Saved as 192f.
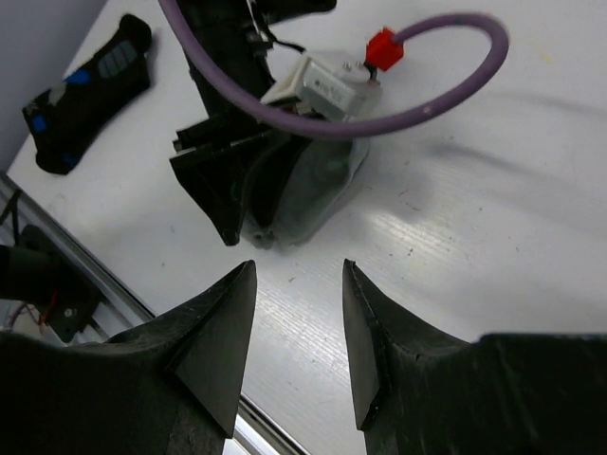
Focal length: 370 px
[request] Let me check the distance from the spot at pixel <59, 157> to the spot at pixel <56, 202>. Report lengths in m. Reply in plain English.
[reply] It comes to 0.063 m.
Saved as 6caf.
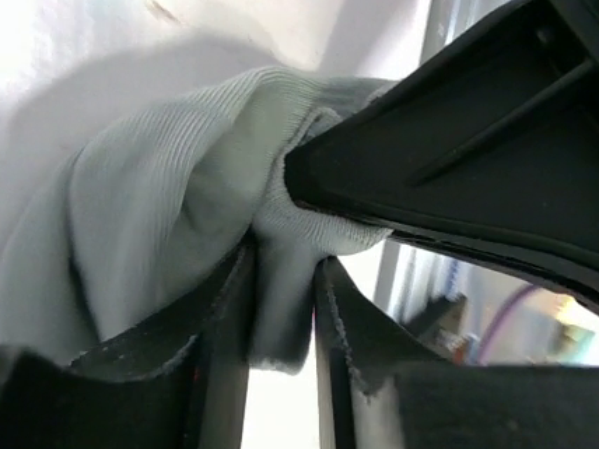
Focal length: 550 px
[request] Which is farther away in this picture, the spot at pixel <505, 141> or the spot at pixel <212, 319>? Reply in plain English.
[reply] That would be the spot at pixel <505, 141>.
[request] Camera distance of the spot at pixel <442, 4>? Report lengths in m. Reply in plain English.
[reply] The spot at pixel <442, 4> sits about 0.200 m away.
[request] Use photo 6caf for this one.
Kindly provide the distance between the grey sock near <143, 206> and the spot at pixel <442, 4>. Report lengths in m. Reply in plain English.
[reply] Looks like 0.148 m.
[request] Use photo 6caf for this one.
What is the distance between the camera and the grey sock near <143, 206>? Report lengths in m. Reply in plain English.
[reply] Looks like 0.106 m.
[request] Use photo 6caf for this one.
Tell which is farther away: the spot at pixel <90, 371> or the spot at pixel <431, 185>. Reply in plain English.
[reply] That would be the spot at pixel <431, 185>.
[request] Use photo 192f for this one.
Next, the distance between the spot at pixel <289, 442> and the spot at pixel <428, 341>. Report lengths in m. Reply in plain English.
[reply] It comes to 0.280 m.
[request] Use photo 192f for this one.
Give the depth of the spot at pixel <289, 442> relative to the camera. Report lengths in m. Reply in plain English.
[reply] The camera is 0.303 m from the spot at pixel <289, 442>.
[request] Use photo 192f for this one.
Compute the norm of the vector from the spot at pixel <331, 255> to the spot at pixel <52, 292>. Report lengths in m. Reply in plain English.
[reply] approx 0.363 m
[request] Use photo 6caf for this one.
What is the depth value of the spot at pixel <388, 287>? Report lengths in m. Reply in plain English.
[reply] Somewhere near 0.251 m.
